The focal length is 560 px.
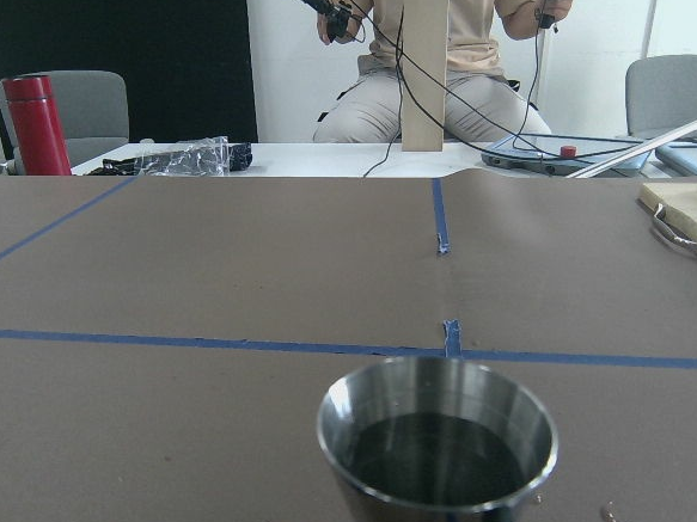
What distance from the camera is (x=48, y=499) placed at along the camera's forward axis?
0.24 metres

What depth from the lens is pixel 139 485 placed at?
250 millimetres

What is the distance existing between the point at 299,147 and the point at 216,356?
108.3cm

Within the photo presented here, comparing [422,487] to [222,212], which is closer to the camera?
[422,487]

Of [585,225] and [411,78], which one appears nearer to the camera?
[585,225]

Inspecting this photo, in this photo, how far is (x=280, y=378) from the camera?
32.3 centimetres

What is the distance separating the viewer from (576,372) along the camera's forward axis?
12.66 inches

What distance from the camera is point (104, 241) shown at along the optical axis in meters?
0.53

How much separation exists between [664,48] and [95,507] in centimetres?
279.1

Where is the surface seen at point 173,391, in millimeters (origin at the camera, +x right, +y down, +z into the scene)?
(-100, 74, 314)

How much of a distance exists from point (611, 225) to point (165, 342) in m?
0.42

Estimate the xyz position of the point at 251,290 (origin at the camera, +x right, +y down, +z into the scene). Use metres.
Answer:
(-0.075, 0.023, 0.427)

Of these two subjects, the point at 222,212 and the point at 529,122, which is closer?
the point at 222,212

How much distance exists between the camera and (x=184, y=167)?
101.8cm

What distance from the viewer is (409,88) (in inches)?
49.07

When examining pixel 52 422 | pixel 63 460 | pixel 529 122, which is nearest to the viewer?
pixel 63 460

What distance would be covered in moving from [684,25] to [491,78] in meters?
1.32

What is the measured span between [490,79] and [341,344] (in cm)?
140.9

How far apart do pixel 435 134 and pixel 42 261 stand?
3.147 ft

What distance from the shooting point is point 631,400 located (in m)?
0.30

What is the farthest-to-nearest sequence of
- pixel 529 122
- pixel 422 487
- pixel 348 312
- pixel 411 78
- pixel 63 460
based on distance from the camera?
pixel 529 122
pixel 411 78
pixel 348 312
pixel 63 460
pixel 422 487

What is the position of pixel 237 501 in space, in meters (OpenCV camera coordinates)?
(-0.049, 0.105, 0.240)

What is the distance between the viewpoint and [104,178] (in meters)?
0.74
